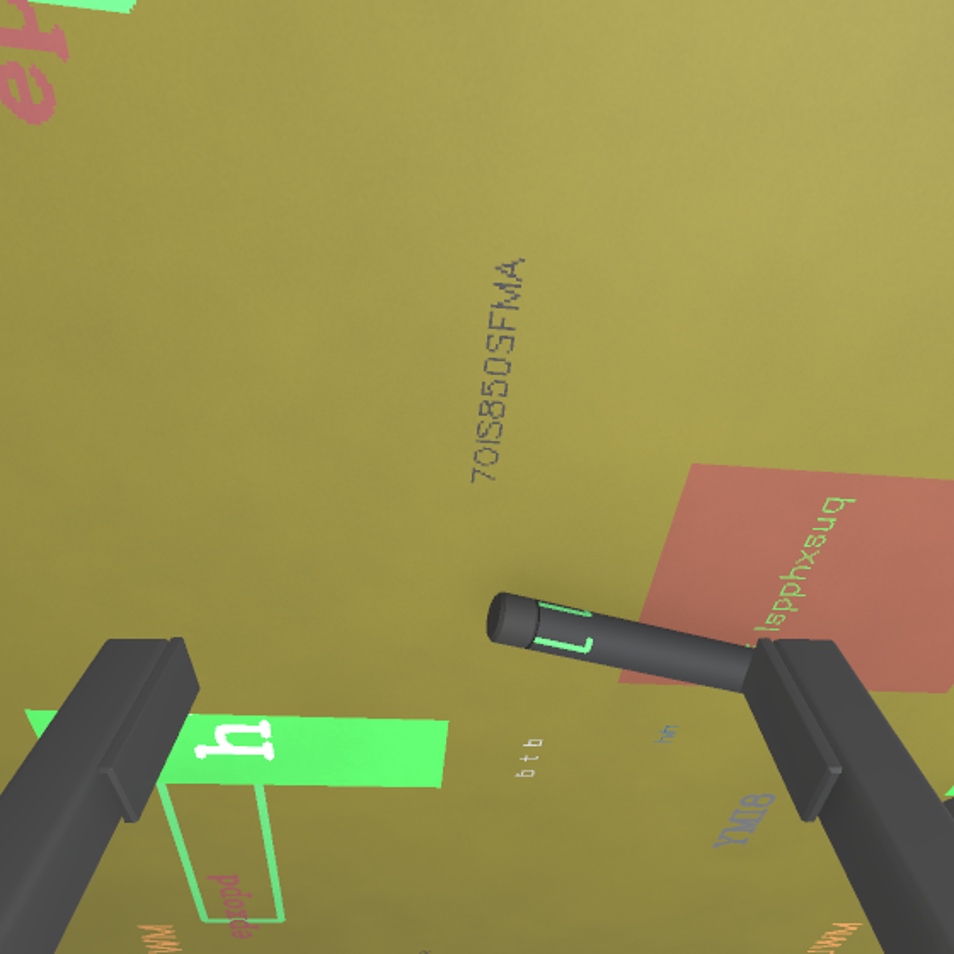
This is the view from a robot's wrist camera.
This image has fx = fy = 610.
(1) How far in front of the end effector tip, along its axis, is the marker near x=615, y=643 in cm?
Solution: 3.7
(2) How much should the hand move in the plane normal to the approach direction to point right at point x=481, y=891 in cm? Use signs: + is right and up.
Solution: (0.3, -19.0)
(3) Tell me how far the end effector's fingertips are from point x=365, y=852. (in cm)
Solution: 16.8
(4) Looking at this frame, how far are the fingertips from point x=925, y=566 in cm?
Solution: 12.9
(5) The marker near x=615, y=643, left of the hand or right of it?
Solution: right
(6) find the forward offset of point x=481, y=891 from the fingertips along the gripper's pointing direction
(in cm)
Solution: 5.1
